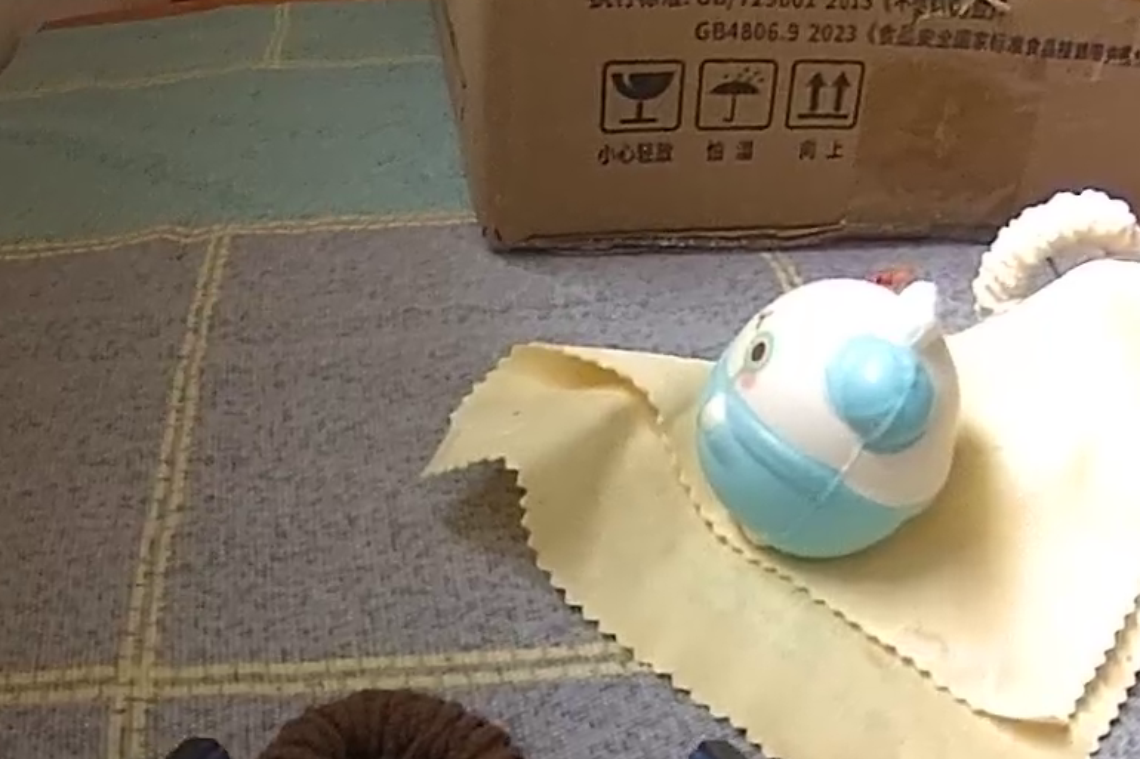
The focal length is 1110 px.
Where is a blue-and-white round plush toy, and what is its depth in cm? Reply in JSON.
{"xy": [831, 441], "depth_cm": 16.8}
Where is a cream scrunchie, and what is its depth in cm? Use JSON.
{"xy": [1060, 241], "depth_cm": 21.7}
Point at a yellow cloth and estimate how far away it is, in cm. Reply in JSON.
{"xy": [949, 545], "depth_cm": 19.0}
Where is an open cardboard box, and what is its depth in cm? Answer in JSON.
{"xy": [846, 86], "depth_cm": 25.0}
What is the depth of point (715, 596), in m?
0.190
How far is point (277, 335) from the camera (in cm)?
25.4
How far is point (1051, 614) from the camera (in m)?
0.176
